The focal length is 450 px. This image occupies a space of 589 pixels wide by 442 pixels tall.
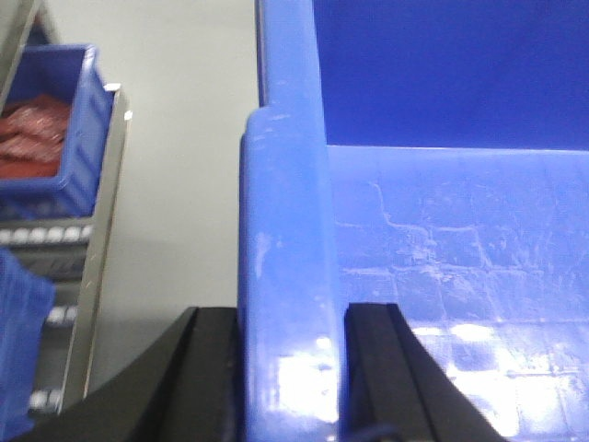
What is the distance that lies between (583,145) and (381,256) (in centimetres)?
15.8

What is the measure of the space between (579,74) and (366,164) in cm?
14.0

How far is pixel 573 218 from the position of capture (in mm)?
342

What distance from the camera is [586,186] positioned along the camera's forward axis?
29.1cm

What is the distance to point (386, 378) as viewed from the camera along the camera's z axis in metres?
0.084

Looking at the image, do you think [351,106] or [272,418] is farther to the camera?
[351,106]

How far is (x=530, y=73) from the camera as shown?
0.276 m

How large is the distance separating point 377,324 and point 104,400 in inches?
2.21

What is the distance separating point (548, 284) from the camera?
0.304m

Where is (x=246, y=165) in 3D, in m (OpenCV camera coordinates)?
(-0.008, -0.009, 0.109)

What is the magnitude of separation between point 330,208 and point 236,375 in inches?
1.64

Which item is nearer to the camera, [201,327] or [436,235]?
[201,327]

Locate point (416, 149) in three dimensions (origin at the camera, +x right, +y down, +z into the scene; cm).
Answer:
(9.6, -3.7, 32.8)

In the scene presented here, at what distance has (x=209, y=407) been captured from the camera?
0.258 feet

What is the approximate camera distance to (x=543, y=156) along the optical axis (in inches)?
13.73

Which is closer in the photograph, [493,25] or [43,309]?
[493,25]

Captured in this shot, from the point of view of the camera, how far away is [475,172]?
0.325 metres

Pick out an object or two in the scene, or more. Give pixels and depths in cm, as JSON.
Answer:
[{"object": "large bright-blue plastic bin", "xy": [433, 277], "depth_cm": 29.6}, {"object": "blue bin", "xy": [460, 92], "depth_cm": 27.7}]
